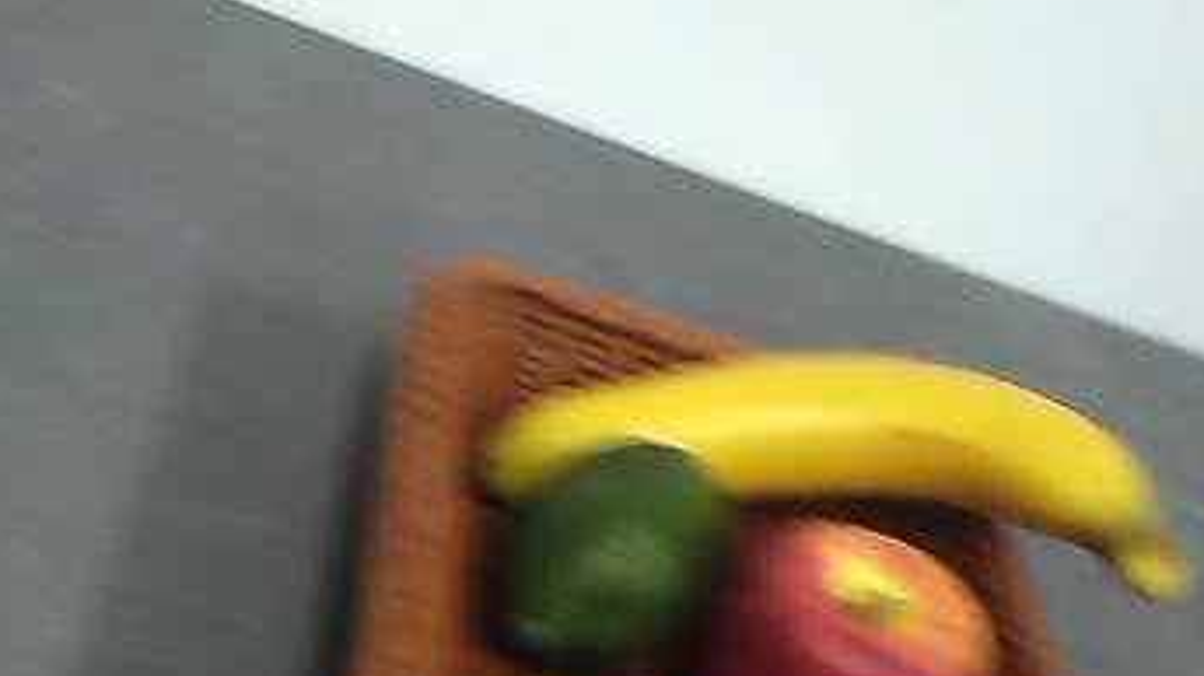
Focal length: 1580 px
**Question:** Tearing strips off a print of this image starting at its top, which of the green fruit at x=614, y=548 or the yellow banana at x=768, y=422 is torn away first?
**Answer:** The yellow banana

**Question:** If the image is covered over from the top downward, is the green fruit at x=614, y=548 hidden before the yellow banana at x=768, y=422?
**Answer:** No

